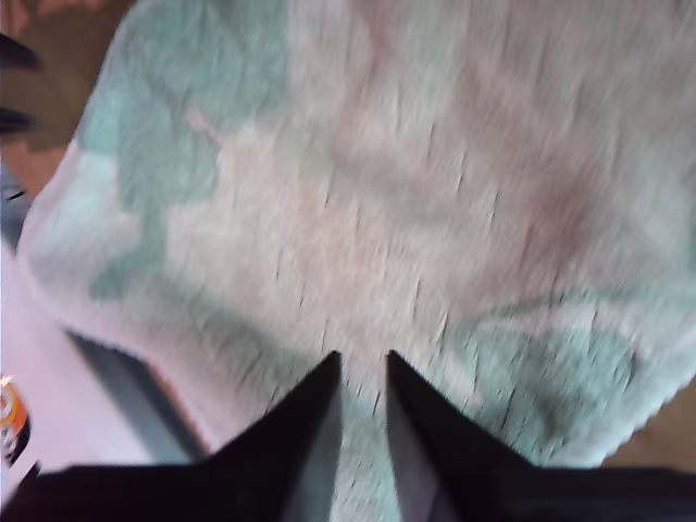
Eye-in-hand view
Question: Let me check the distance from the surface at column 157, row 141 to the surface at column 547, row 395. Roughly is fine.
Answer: ~209 mm.

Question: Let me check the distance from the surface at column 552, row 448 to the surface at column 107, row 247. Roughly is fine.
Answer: ~229 mm.

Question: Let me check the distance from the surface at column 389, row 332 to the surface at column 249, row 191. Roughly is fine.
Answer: ~89 mm.

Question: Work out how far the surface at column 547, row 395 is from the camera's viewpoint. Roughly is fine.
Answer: ~174 mm.

